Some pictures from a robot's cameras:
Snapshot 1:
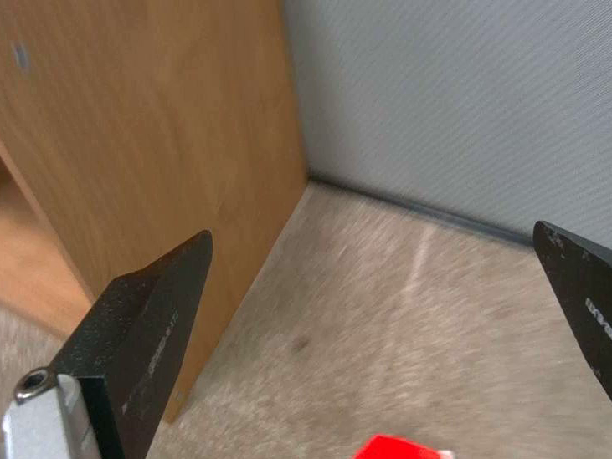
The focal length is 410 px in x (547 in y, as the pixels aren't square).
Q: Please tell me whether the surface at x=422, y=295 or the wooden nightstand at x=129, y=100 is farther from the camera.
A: The surface at x=422, y=295.
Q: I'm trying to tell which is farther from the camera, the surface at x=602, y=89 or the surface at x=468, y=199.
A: The surface at x=468, y=199.
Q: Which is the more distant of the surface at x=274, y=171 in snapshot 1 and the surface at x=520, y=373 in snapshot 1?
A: The surface at x=274, y=171 in snapshot 1.
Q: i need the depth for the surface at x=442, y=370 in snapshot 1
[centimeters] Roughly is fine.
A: ~42 centimetres.
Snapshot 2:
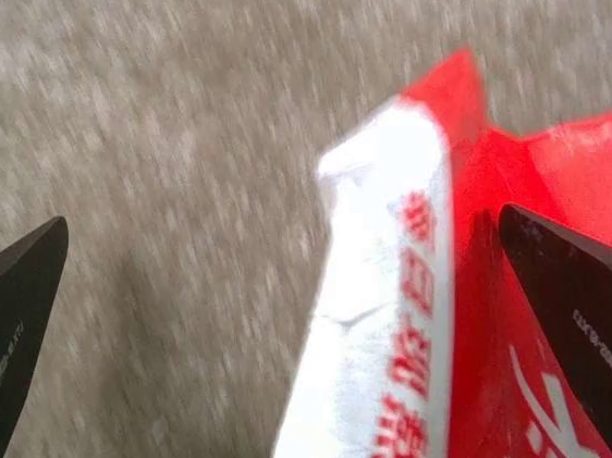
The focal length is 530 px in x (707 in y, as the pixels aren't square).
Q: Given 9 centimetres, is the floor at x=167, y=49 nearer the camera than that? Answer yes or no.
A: No.
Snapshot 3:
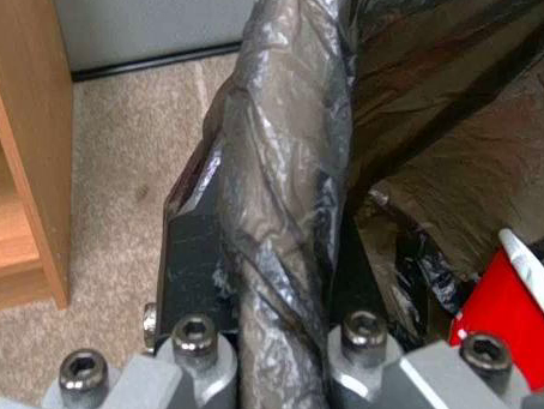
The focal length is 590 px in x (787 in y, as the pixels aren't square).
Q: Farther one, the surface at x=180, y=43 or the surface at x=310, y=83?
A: The surface at x=180, y=43.
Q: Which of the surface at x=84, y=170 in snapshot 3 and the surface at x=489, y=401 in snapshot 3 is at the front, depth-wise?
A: The surface at x=489, y=401 in snapshot 3.
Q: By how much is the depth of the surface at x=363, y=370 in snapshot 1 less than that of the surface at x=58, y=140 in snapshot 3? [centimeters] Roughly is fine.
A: 24 centimetres.
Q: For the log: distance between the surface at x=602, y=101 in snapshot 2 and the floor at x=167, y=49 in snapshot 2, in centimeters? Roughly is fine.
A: ~13 centimetres.
